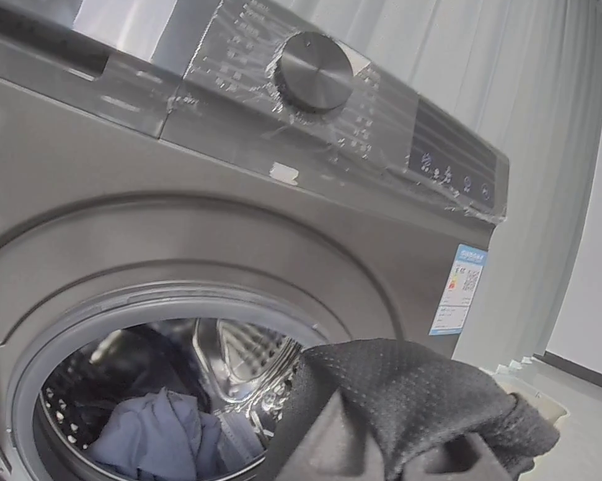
[request] What depth would a depth sensor at the camera report for the spot at (438,84)?
(a) 26.1 cm
(b) 48.7 cm
(c) 90.9 cm
(d) 169.7 cm
[reply] c
[request] I want to know how far the spot at (124,370) is from the camera.
(a) 54.7 cm
(b) 35.0 cm
[reply] a
[request] Say the depth of the spot at (361,98).
(a) 46.4 cm
(b) 23.6 cm
[reply] b
[request] Could you estimate how far the spot at (386,142) is from the camera?
(a) 6.1 cm
(b) 25.0 cm
(c) 12.4 cm
(d) 50.5 cm
[reply] b
[request] camera to the spot at (359,136) distance pls
(a) 11.0 cm
(b) 23.7 cm
[reply] b
